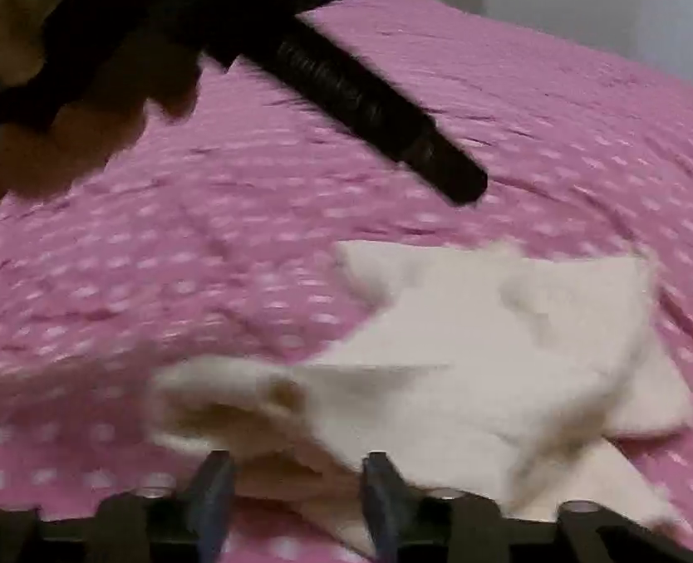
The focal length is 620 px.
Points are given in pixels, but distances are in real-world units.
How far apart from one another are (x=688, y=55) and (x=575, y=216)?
1.82m

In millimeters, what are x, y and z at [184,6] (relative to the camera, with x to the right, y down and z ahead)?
(-45, -79, 160)

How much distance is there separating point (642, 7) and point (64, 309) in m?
2.10

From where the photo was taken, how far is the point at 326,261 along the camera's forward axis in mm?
443

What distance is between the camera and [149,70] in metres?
0.18

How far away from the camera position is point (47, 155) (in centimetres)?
18.6

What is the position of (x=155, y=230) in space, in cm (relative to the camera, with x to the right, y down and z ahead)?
(-14.3, -3.9, 44.9)

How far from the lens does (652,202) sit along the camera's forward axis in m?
0.43

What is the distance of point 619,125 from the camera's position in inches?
29.07

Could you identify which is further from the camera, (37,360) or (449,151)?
(37,360)

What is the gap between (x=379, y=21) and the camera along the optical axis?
1091 mm

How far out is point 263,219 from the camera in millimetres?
482

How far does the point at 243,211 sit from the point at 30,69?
32.2 centimetres

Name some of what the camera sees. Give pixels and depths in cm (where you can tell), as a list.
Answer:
- bed [46, 323]: 39.1 cm
- loose cream garment [495, 356]

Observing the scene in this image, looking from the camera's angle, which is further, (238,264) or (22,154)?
(238,264)

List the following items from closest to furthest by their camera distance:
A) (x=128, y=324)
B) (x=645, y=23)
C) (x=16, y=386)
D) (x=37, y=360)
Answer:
(x=16, y=386)
(x=37, y=360)
(x=128, y=324)
(x=645, y=23)

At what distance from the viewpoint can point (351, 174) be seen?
1.680 feet

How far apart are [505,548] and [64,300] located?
1.294ft
